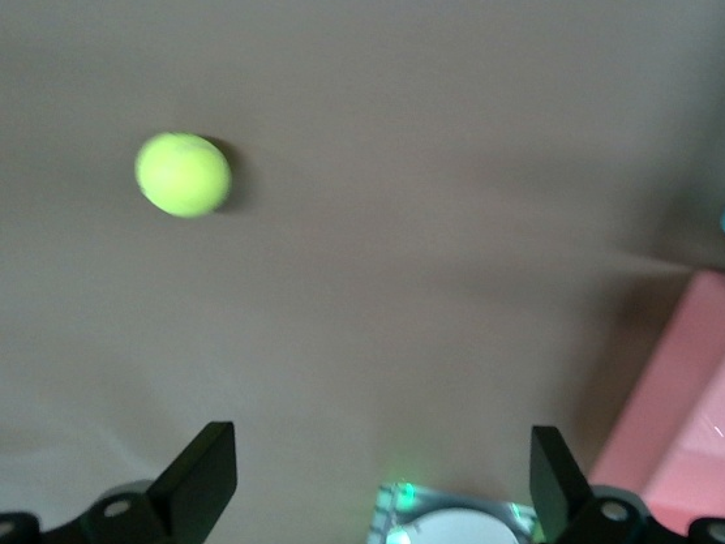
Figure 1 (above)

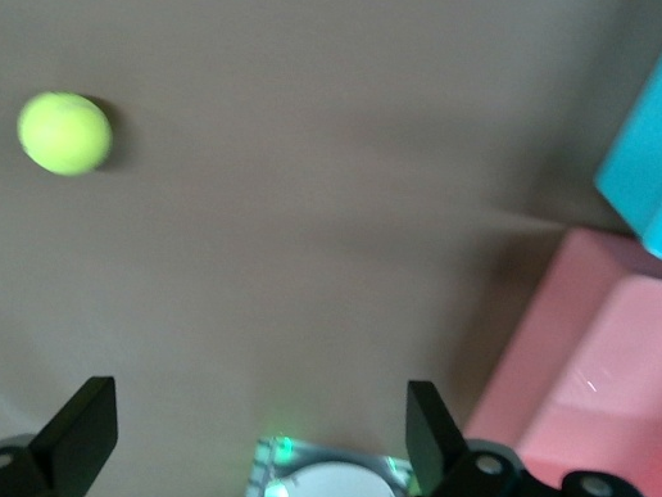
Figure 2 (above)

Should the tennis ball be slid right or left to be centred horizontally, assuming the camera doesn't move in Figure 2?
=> right
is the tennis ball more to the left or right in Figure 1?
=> left
